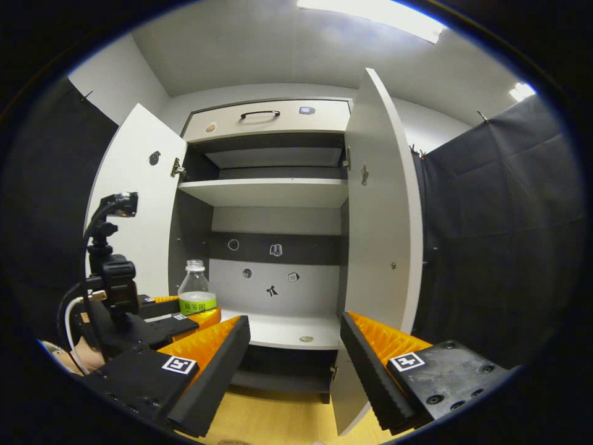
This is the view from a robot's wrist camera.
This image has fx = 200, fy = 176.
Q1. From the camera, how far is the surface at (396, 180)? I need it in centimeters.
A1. Roughly 19.5 centimeters.

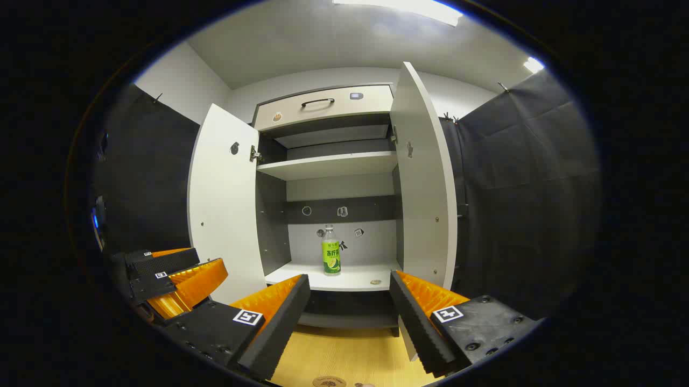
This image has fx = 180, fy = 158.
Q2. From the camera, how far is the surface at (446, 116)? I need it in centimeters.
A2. Roughly 110.0 centimeters.

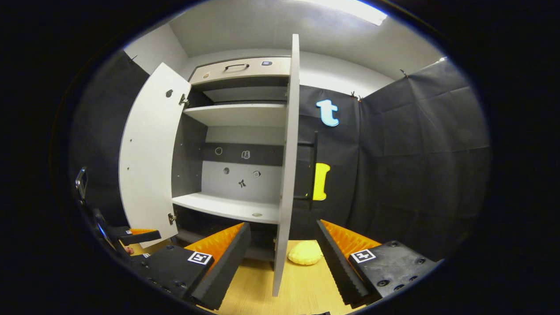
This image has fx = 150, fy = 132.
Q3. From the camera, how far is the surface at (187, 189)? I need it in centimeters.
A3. Roughly 58.6 centimeters.

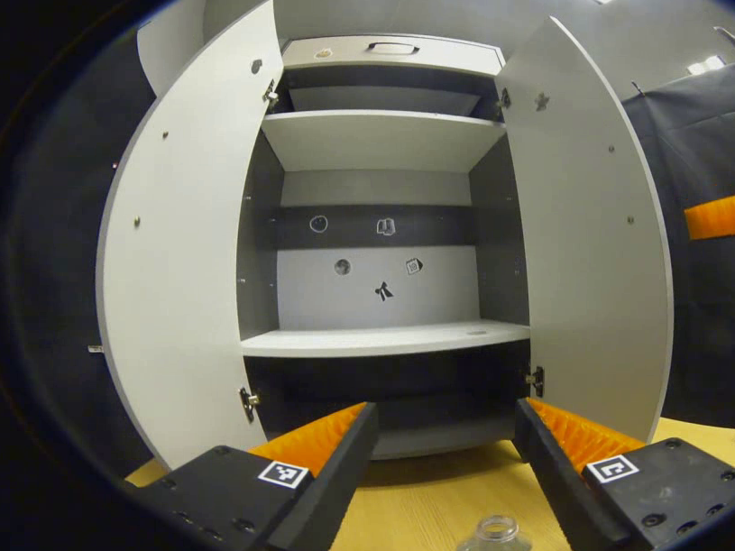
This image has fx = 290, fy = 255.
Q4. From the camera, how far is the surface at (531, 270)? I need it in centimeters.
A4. Roughly 41.4 centimeters.

